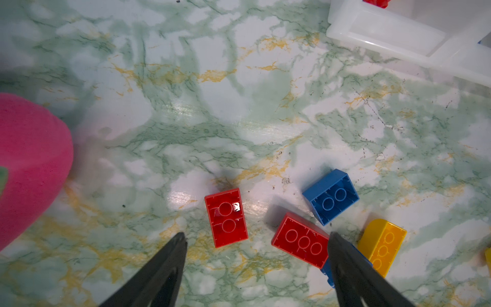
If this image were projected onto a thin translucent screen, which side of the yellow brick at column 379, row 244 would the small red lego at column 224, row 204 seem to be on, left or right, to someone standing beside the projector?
Left
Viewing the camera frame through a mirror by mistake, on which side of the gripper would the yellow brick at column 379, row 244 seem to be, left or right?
Left
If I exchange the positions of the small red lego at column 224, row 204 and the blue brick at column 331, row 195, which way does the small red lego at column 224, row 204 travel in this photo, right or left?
Right
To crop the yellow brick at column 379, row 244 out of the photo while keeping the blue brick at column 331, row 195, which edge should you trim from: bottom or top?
Bottom
